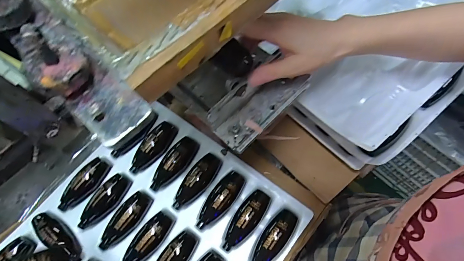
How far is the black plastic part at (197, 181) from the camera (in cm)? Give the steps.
Endpoints: (217, 156), (174, 208)
Real size ≈ 10.8 cm
Apparent size = √((217 - 174)² + (208 - 156)²) = 67 px
Focal length ≈ 270 px
Depth = focal length × real size / apparent size = 270 × 10.8 / 67 = 43.5 cm
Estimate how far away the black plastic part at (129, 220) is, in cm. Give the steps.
Endpoints: (146, 193), (102, 250)
Real size ≈ 11.3 cm
Apparent size = √((146 - 102)² + (250 - 193)²) = 72 px
Depth = focal length × real size / apparent size = 270 × 11.3 / 72 = 42.4 cm
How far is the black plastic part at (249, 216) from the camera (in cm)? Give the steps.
Endpoints: (264, 192), (224, 250)
Real size ≈ 10.6 cm
Apparent size = √((264 - 224)² + (250 - 192)²) = 70 px
Depth = focal length × real size / apparent size = 270 × 10.6 / 70 = 40.9 cm
